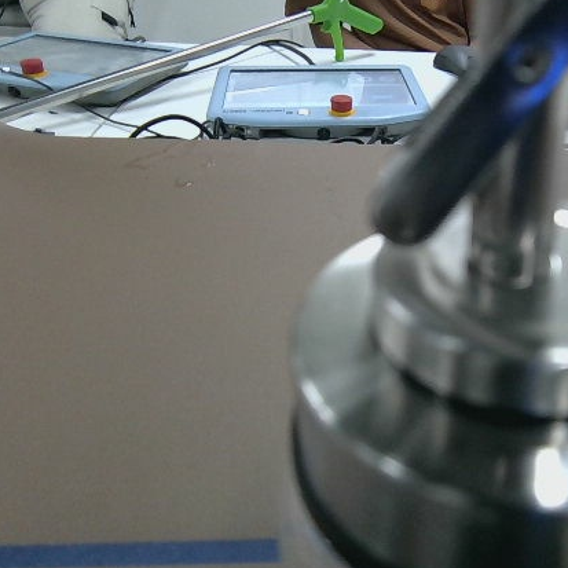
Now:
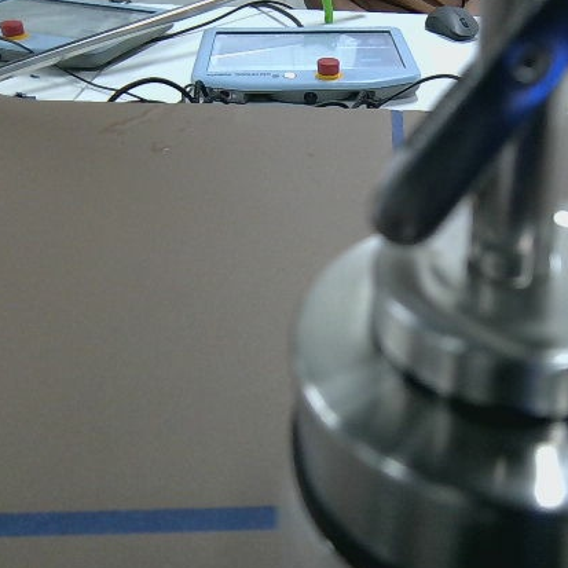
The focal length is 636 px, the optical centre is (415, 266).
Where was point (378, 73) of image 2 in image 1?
[390, 110]
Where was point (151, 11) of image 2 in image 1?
[167, 50]
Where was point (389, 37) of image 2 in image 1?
[400, 75]
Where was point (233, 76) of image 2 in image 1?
[248, 112]
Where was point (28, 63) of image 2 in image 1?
[47, 100]
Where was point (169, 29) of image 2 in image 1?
[184, 67]
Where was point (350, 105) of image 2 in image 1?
[365, 141]
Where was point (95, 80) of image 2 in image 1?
[112, 116]
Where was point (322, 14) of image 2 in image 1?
[333, 52]
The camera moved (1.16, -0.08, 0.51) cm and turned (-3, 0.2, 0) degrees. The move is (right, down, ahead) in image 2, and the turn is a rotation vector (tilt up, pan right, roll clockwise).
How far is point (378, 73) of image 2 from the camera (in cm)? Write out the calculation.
In image 1: (390, 110)
Lens distortion: small
Without the rotation = (390, 110) rotated by (3, -0.2, 0) degrees = (387, 74)
Parallax in x = 387 - 378 = 9 px, too small to triangulate
Depth by eye: about 83.3 cm
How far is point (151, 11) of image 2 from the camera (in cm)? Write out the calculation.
In image 1: (167, 50)
Lens distortion: small
Without the rotation = (167, 50) rotated by (3, -0.2, 0) degrees = (160, 12)
Parallax in x = 160 - 151 = 9 px, too small to triangulate
Depth by eye: about 99.7 cm
